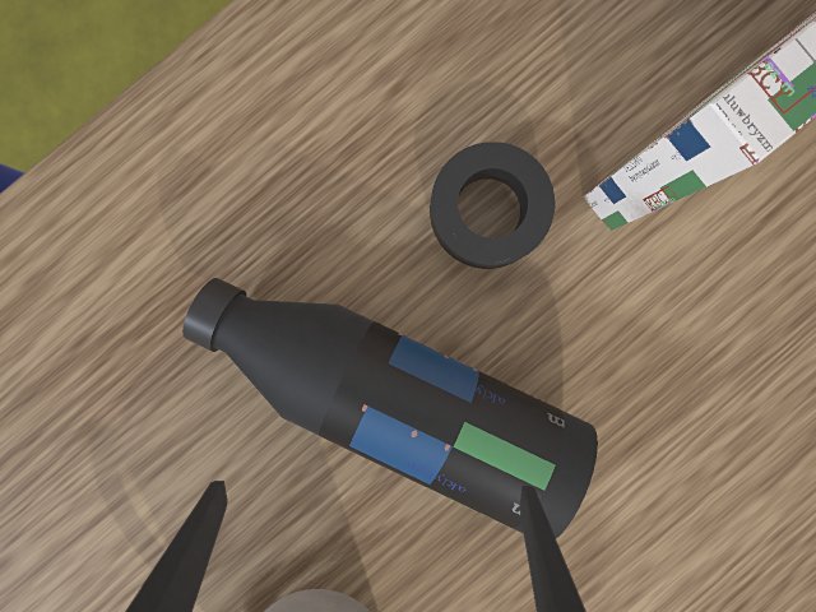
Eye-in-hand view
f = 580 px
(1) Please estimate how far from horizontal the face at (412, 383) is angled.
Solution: Around 27 deg.
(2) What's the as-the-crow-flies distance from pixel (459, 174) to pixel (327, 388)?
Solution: Around 0.11 m.
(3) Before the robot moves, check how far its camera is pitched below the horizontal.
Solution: Around 88 deg.
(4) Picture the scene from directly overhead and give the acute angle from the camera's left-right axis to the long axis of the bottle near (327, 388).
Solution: Around 25 deg.
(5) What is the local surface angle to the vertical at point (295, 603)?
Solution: Around 3 deg.
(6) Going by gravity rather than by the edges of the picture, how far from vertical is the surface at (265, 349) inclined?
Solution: Around 67 deg.
